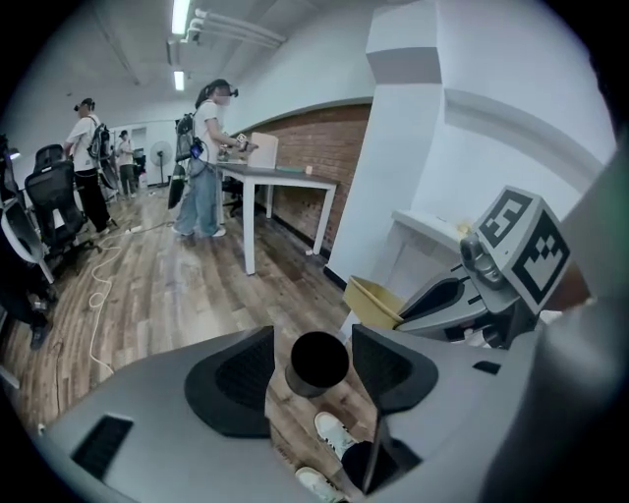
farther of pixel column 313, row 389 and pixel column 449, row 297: Pixel column 313, row 389.
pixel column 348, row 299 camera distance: 9.9 inches.
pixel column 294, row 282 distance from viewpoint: 45.3 inches.
